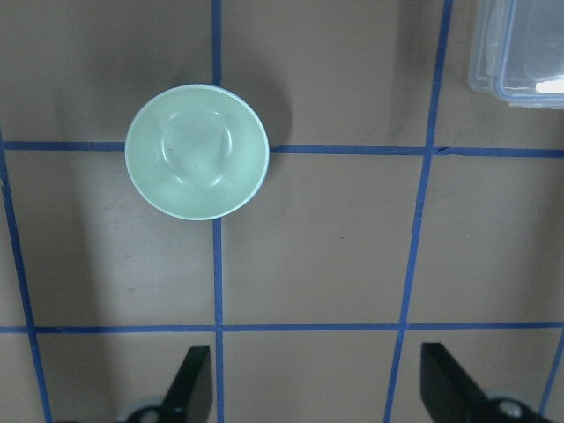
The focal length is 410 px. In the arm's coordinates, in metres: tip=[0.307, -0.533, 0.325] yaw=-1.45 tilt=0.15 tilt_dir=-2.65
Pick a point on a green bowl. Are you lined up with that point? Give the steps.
Green bowl: pixel (196, 141)
Going straight down, the gripper lands at: (278, 189)
Offset right in the image ≈ -0.088 m
Offset up in the image ≈ 0.060 m
Image right, in the arm's axes = (cos(yaw), sin(yaw)) = (cos(-1.45), sin(-1.45)) = (0.121, -0.993)
Image up, in the arm's axes = (-sin(yaw), cos(yaw)) = (0.993, 0.121)
Move = offset right × image right + offset up × image up = -0.088 × (0.121, -0.993) + 0.060 × (0.993, 0.121) = (0.049, 0.095) m
New position = tip + move = (0.307, -0.533) + (0.049, 0.095) = (0.356, -0.438) m
Length of the move = √(0.049² + 0.095²) = 0.107 m
Lined up (within 0.02 m)? 0.107 ≥ 0.02, so no
